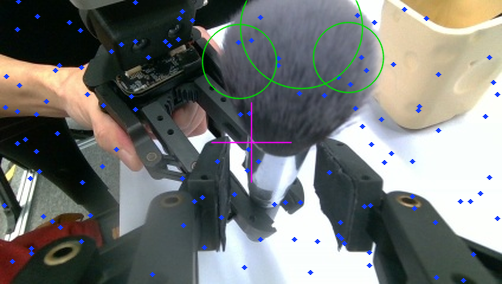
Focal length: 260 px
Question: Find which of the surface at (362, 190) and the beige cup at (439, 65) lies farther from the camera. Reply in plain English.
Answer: The more distant is the beige cup at (439, 65).

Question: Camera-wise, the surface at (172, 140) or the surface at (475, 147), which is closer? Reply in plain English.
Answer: Should be the surface at (172, 140).

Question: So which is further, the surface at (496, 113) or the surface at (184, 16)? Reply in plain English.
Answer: The surface at (496, 113), I'd say.

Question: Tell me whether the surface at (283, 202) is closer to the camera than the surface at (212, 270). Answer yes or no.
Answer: Yes.

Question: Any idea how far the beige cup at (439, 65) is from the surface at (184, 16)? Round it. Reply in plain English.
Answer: Best guess: 0.18 metres.

